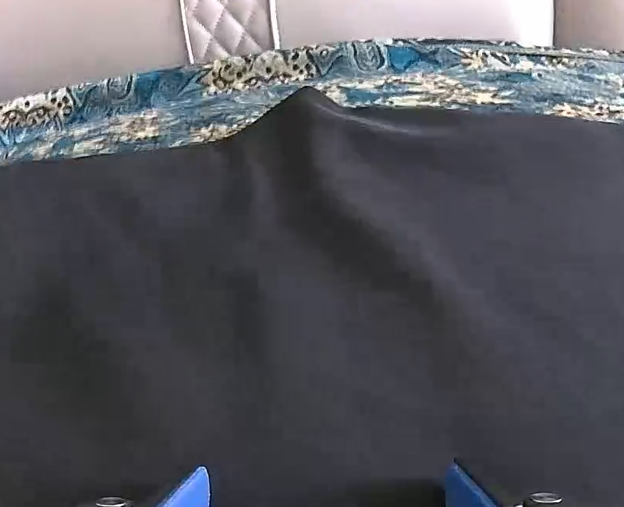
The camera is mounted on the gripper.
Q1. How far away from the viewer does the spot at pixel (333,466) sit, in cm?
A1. 15.9 cm

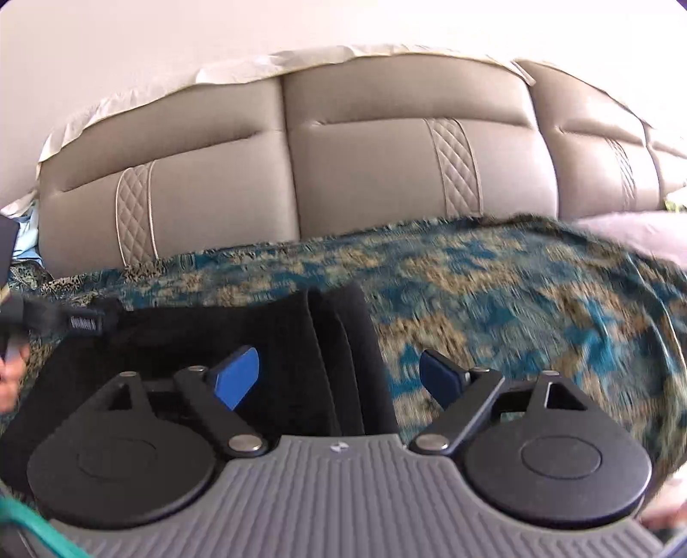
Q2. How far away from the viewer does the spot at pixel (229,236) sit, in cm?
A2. 58.0 cm

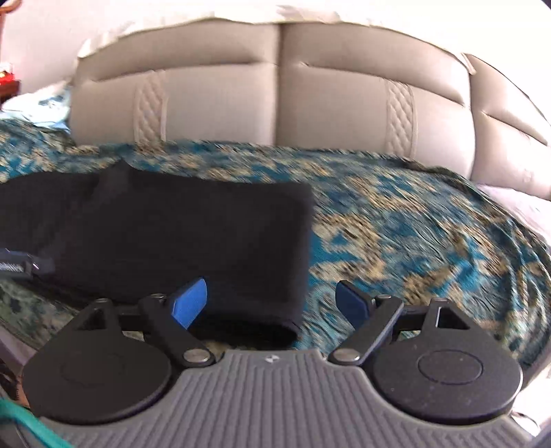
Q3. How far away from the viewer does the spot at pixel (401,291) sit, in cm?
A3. 22.8 cm

